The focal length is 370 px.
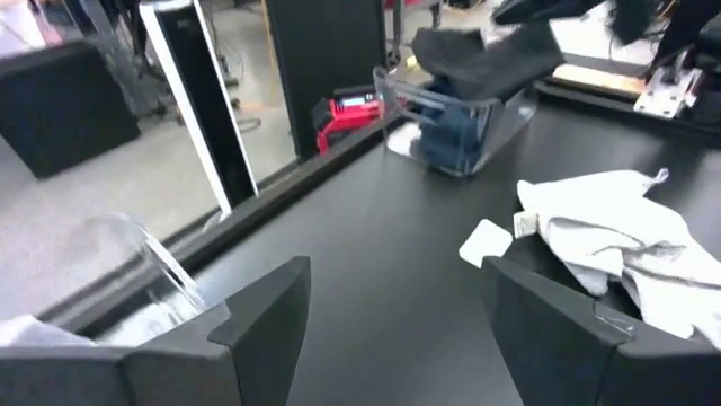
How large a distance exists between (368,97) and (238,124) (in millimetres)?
1121

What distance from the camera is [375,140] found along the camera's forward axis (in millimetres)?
543

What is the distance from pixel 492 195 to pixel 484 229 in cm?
6.3

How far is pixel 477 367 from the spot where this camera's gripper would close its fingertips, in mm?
219

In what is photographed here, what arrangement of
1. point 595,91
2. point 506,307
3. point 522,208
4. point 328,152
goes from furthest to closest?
1. point 595,91
2. point 328,152
3. point 522,208
4. point 506,307

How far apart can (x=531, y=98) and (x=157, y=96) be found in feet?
9.508

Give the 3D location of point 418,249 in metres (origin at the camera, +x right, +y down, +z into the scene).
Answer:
(0.057, 0.045, 0.380)

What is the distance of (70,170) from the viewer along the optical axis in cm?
213.2

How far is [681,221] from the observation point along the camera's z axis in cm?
34.2

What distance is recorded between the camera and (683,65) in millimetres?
523

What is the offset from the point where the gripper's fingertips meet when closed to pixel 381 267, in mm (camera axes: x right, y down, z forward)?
(8, 43, 258)

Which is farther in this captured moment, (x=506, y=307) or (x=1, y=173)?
(x=1, y=173)

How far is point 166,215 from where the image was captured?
68.96 inches

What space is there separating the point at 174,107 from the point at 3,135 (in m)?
0.994

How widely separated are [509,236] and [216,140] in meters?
1.209

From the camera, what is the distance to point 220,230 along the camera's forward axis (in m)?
0.401

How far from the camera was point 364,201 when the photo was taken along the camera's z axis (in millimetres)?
446

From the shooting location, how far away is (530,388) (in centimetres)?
8.1

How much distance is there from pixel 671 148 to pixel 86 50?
2.600m

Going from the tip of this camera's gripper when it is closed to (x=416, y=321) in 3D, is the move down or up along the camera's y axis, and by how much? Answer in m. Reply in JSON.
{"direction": "down", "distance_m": 0.082}

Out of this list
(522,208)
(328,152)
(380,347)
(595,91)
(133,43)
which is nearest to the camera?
(380,347)

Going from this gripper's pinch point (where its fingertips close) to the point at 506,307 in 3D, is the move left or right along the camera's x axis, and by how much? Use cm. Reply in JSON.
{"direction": "right", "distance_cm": 2.5}

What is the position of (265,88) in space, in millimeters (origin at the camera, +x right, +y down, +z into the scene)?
(-764, -914, 2825)

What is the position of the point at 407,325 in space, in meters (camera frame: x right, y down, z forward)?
(0.038, 0.103, 0.317)

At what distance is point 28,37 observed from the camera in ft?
7.380

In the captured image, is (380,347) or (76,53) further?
(76,53)

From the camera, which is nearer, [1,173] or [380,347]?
[380,347]
